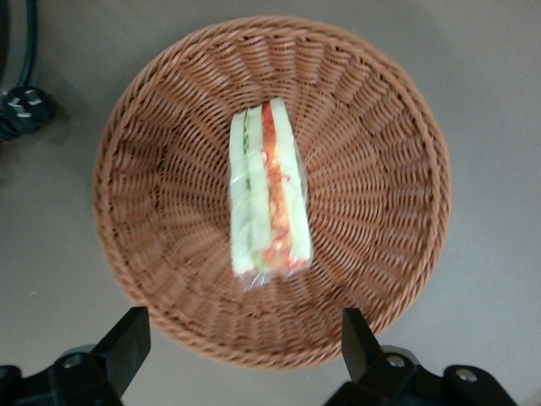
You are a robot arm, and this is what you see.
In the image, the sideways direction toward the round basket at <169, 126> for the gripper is left.
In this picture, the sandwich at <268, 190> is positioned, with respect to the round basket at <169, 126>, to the right.
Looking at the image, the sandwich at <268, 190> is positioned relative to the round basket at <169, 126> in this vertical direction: down.
